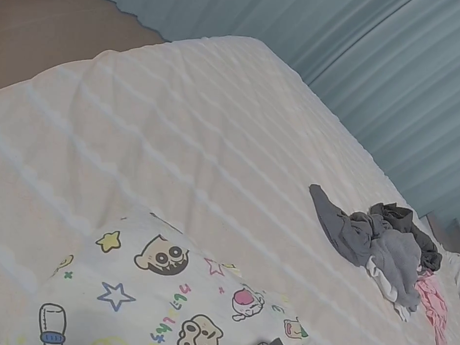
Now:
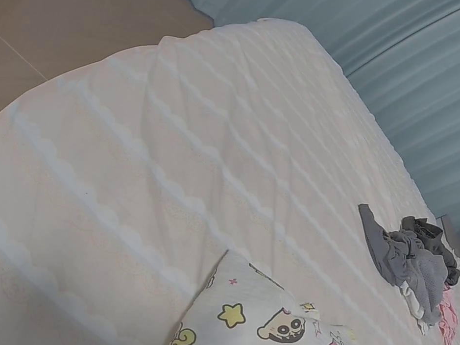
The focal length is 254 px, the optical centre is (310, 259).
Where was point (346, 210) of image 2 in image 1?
[292, 190]
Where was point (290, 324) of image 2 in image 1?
[168, 252]
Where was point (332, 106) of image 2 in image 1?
[283, 104]
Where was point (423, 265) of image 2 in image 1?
[390, 244]
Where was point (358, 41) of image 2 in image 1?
[315, 50]
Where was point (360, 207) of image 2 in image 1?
[311, 187]
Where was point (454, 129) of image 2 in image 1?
[423, 122]
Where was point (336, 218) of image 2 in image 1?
[277, 194]
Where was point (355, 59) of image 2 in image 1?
[315, 67]
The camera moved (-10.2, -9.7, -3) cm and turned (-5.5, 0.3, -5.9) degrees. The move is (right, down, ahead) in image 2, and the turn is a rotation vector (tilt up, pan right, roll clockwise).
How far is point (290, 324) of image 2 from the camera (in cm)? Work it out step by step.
Match in image 1: (168, 252)
Lens distortion: too large to triangulate
Estimated depth ≈ 23.0 cm
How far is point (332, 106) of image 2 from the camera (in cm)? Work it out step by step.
Match in image 1: (283, 104)
Lens distortion: too large to triangulate
Estimated depth ≈ 70.1 cm
